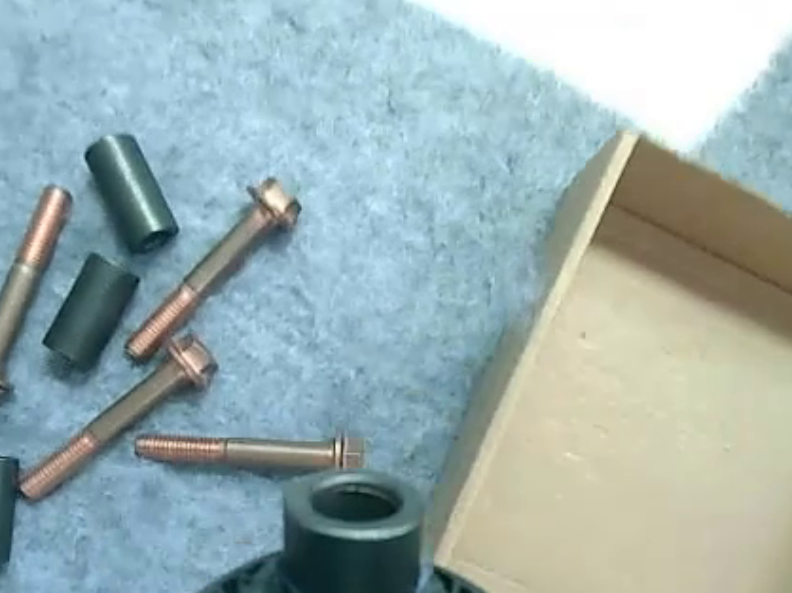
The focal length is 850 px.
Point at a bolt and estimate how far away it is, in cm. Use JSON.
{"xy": [273, 209], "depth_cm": 27.9}
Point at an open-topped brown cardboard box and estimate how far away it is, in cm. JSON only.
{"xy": [711, 470], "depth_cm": 30.7}
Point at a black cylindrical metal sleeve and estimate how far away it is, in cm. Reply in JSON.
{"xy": [349, 563], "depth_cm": 10.7}
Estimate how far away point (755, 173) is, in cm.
31.4
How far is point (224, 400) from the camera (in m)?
0.290
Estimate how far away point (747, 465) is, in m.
0.309
